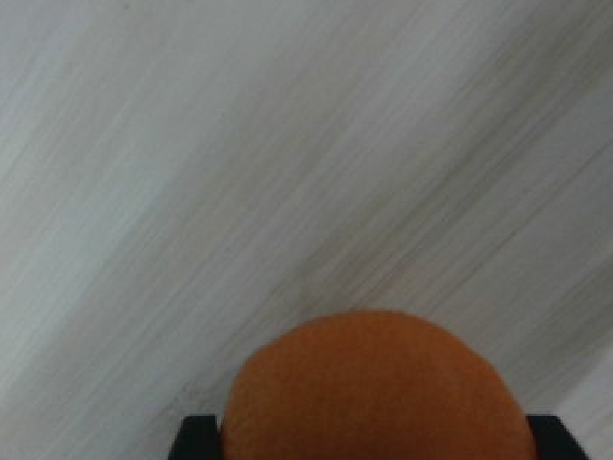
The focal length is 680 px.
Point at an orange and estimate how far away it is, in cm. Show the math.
Position in the image: (376, 440)
Edges: (221, 434), (529, 434)
Size in the image = 529 - 221 = 308 px
Actual size: about 5.6 cm
Distance from the camera = focal length * actual size / size in the image = 680 * 5.6 / 308 = 12.4 cm
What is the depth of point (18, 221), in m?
0.17
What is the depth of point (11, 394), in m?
0.20
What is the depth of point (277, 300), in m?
0.18
